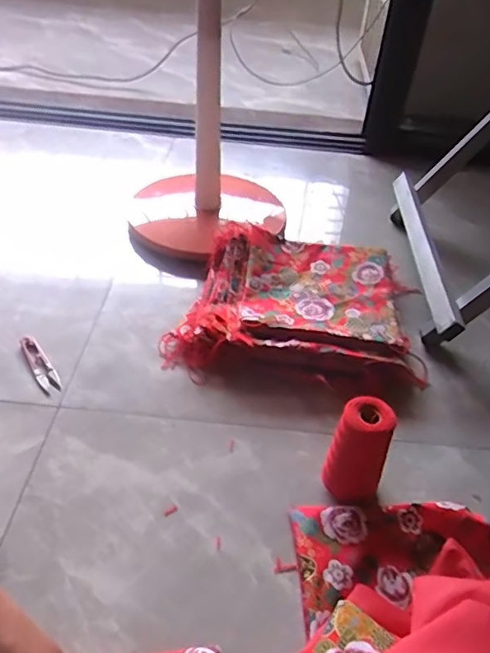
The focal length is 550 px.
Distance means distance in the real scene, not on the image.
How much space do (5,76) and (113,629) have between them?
4.858 feet

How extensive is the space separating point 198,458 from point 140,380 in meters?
0.140

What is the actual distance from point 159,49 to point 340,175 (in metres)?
0.970

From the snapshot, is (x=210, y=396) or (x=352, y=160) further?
(x=352, y=160)

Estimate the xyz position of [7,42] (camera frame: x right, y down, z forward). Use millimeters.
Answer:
(-758, -903, 1783)

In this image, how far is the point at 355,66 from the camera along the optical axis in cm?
173.4

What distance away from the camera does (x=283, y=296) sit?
0.789m

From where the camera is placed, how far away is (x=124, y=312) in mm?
787

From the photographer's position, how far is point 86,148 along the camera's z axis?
3.961 ft

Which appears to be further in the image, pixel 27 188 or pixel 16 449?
pixel 27 188

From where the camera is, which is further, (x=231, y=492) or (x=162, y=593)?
(x=231, y=492)

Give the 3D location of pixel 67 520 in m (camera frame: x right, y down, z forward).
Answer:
(-0.178, 0.194, 0.540)

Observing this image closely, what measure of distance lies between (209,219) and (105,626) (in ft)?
2.135

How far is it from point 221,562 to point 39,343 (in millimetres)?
377

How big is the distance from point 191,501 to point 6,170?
123.0cm

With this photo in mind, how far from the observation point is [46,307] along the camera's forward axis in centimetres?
78.3

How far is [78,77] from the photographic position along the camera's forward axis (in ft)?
5.008

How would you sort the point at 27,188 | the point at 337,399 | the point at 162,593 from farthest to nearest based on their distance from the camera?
the point at 27,188, the point at 337,399, the point at 162,593

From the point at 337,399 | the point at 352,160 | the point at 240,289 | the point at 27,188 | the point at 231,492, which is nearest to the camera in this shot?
the point at 231,492

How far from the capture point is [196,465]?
0.599 meters

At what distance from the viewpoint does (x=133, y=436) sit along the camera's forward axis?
24.67 inches

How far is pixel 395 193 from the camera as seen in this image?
102.9cm

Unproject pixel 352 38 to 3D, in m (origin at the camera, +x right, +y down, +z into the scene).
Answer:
(0.367, -0.979, 1.896)
